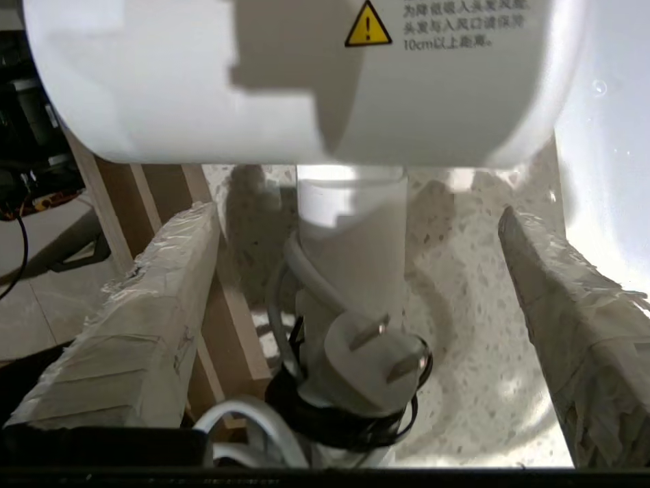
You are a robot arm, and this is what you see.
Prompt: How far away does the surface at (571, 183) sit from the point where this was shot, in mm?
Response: 272

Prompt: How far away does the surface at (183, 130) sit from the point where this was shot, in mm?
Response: 116

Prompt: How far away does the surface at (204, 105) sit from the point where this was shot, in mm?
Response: 109

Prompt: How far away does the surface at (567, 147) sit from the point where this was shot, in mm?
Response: 266

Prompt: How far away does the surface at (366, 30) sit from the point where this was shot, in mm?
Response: 93

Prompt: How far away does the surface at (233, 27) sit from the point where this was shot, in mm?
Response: 98

